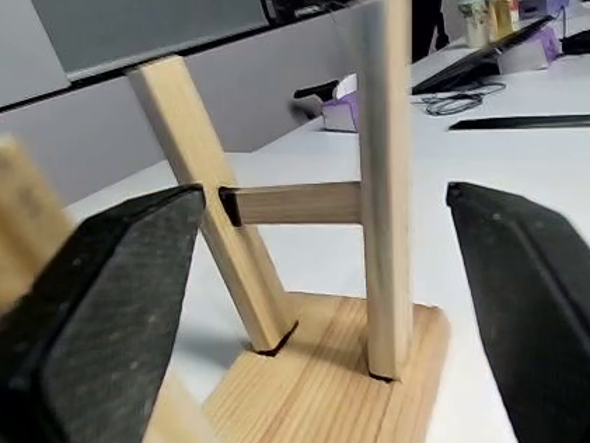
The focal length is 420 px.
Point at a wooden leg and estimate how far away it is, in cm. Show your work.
Position in the image: (393, 223)
Endpoints: (362, 184), (408, 184)
Apparent span = 408 − 362 = 46 px
Physical span ≈ 2.1 cm
Distance = focal length × physical span ÷ apparent span = 420 × 2.1 ÷ 46 = 19.2 cm
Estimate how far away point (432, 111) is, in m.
0.78
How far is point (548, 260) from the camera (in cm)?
6.2
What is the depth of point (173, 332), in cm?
8.4
